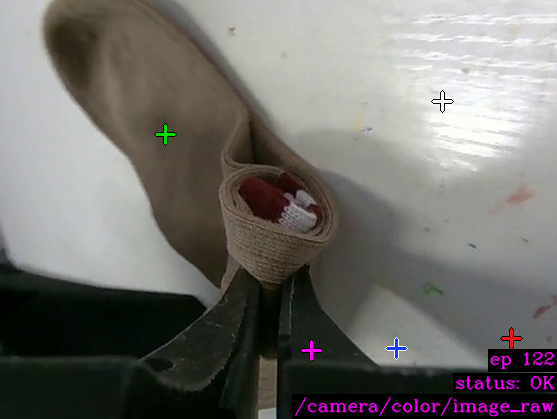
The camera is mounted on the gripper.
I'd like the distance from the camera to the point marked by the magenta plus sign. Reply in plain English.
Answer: From where the picture was taken, the point marked by the magenta plus sign is about 3.2 inches away.
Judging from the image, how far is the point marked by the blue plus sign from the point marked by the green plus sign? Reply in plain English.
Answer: Measured in 3D, the distance from the point marked by the blue plus sign to the point marked by the green plus sign is 4.9 inches.
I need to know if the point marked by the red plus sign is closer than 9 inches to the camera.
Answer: yes
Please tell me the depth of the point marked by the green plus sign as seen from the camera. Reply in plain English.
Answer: The point marked by the green plus sign has a depth from the camera of 8.1 inches.
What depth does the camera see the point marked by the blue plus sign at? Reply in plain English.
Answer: The point marked by the blue plus sign appears at a camera distance of 6.1 inches.
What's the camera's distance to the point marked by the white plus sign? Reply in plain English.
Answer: The range from the camera to the point marked by the white plus sign is 4.5 inches.
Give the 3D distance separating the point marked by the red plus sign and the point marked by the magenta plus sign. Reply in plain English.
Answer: In the real scene, the point marked by the red plus sign and the point marked by the magenta plus sign are separated by 2.6 inches, point to point.
